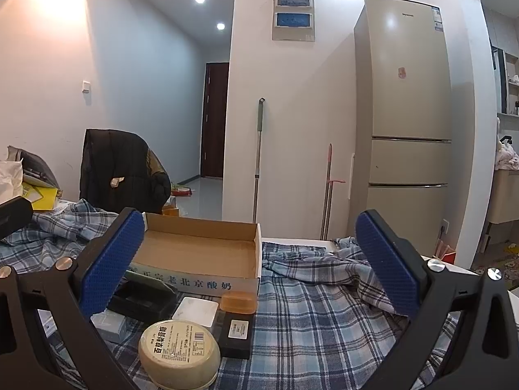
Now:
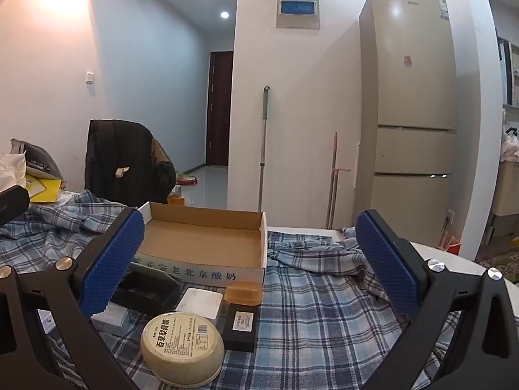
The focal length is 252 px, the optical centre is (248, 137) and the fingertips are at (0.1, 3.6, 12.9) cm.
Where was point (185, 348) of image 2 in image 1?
[182, 354]
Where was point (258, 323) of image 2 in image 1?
[253, 331]
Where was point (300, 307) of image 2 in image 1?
[295, 315]
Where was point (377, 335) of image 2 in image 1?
[371, 342]
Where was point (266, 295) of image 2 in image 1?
[261, 304]
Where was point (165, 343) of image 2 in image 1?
[163, 349]
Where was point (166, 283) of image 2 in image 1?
[162, 292]
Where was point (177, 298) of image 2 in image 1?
[173, 307]
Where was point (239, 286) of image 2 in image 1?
[234, 295]
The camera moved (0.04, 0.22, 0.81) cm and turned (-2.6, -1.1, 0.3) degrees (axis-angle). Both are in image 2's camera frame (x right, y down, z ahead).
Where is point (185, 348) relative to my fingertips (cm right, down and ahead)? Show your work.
Match in image 1: (182, 354)
Lens distortion: too large to triangulate
Depth ≈ 14.1 cm
Right of the camera ≈ -4.9 cm
Down from the camera ≈ 16.6 cm
From the fingertips = (right, down, depth) − fingertips = (-4.9, 16.6, 14.1) − (0.1, 3.6, 12.9) = (-5.0, 13.0, 1.2) cm
Between the fingers? no
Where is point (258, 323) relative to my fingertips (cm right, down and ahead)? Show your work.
Match in image 1: (253, 331)
Lens distortion: too large to triangulate
Depth ≈ 22.6 cm
Right of the camera ≈ 1.1 cm
Down from the camera ≈ 20.9 cm
From the fingertips = (right, down, depth) − fingertips = (1.1, 20.9, 22.6) − (0.1, 3.6, 12.9) = (1.0, 17.3, 9.7) cm
Between the fingers? no
